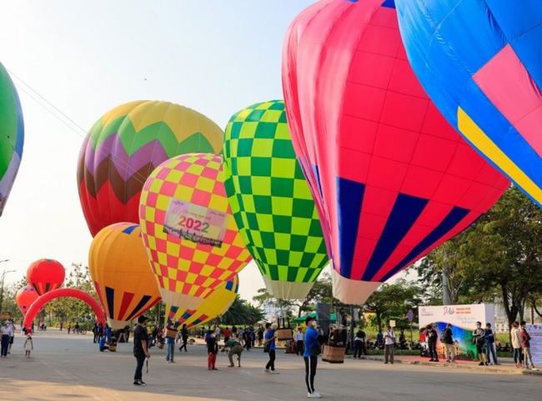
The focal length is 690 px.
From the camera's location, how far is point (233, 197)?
2173 cm

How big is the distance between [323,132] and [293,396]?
19.8 feet

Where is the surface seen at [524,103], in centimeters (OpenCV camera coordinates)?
(314, -120, 861)

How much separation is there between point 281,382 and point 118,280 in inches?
578

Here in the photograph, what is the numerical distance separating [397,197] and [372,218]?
0.73m

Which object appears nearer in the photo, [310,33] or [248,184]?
[310,33]

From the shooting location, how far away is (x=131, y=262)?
27.2 meters

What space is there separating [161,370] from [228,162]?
24.8ft

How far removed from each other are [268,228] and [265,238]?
314mm

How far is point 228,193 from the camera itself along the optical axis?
72.5ft

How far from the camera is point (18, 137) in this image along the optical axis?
74.3 ft

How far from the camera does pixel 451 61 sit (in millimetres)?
9648

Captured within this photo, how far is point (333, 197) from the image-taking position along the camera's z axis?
15.2 m

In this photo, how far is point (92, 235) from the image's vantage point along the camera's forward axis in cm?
3659

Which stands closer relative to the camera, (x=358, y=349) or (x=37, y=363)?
(x=37, y=363)

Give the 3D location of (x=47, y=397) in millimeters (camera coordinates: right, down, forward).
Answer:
(-3357, 2950, 10406)

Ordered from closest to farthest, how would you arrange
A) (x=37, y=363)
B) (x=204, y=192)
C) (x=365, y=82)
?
(x=365, y=82) < (x=37, y=363) < (x=204, y=192)

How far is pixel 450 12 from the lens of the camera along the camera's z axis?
9344mm

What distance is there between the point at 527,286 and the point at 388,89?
58.5ft

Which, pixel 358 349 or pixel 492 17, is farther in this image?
pixel 358 349

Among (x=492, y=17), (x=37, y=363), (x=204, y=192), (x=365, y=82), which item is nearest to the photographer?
(x=492, y=17)

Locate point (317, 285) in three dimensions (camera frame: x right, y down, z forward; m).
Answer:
(3.63, 6.67, 54.47)

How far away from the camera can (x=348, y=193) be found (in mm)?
14852
